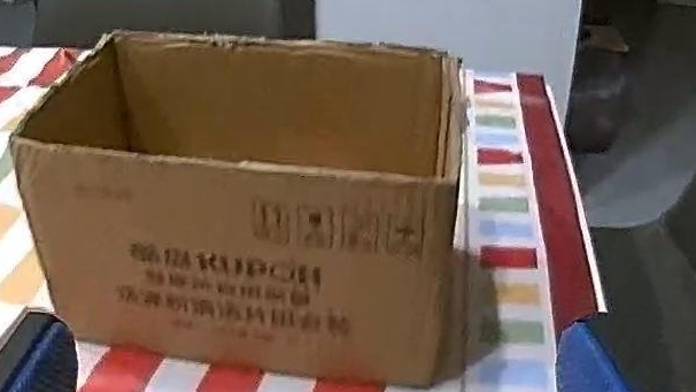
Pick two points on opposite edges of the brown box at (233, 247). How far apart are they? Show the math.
True size ≈ 20.1 cm
Edge pixels: (229, 361), (243, 40)
Size in the image = √((243 − 229)² + (361 − 40)²) = 321 px
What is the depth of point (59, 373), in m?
0.109
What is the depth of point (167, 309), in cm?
38.4
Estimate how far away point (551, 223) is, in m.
0.525
